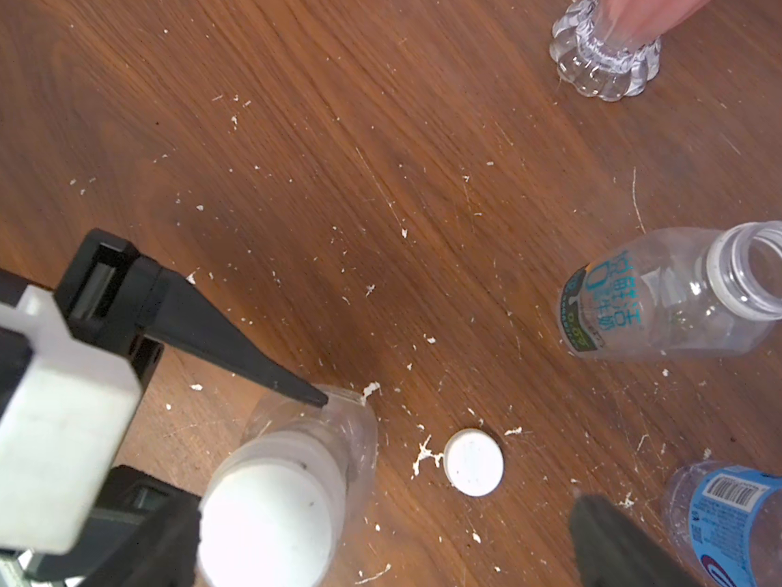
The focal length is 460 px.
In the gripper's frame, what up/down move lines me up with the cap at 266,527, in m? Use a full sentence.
The gripper's vertical error to the cap at 266,527, expressed in its own frame, is 0.03 m down.
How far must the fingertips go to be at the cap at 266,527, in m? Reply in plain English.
Straight-line range from the fingertips to the cap at 266,527: 0.05 m.
